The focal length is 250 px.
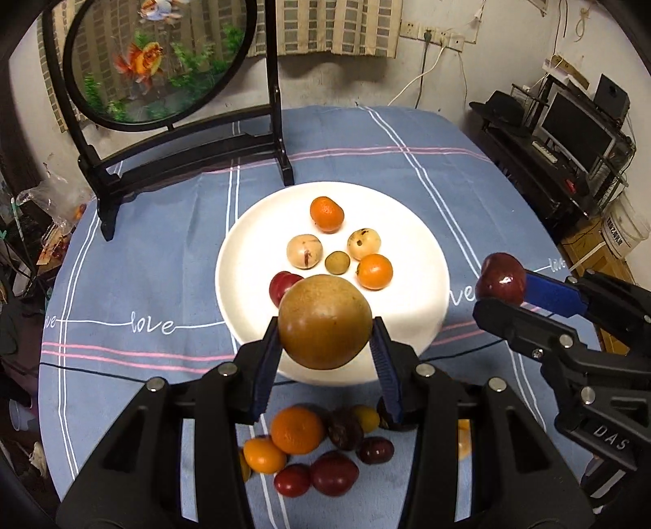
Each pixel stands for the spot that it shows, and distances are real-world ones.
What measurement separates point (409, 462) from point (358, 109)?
2.088ft

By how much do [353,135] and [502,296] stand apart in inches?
16.87

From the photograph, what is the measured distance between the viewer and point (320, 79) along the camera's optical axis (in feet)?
2.714

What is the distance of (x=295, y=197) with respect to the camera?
319 millimetres

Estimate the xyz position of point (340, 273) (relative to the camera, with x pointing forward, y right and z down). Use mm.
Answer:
(273, 17, 17)

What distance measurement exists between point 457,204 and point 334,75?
82.9 cm

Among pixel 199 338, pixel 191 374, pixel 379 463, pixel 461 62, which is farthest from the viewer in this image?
pixel 461 62

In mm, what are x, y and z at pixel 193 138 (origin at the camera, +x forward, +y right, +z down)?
(453, -291, -263)

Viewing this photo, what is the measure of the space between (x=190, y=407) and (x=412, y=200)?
1.190ft

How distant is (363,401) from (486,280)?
173 millimetres

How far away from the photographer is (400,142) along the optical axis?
0.429 metres

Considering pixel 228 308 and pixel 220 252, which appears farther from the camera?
pixel 220 252

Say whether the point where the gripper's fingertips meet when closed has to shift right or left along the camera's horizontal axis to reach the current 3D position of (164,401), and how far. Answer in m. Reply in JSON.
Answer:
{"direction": "left", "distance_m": 0.049}

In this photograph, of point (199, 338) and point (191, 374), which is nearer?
point (191, 374)

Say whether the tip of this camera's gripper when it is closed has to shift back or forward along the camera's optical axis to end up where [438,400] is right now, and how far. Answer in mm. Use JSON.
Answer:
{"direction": "back", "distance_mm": 70}

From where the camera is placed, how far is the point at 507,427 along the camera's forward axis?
43 mm

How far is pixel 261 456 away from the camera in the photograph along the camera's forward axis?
0.508 ft

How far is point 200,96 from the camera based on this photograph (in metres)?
0.275

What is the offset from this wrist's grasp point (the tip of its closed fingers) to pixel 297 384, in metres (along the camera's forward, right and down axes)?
(0.086, -0.027, 0.087)

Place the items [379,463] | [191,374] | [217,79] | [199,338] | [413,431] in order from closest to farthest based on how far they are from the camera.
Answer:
[379,463] → [413,431] → [191,374] → [199,338] → [217,79]

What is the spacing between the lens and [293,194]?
12.55 inches

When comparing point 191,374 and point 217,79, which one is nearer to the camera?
point 191,374

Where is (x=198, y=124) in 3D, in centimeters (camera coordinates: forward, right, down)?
(30.8, -19.4, -20.4)

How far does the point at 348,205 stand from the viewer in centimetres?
32.8

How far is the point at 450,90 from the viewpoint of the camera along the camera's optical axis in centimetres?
89.4

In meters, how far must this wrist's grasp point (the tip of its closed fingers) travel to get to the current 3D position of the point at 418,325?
0.150

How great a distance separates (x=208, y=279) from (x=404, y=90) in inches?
43.15
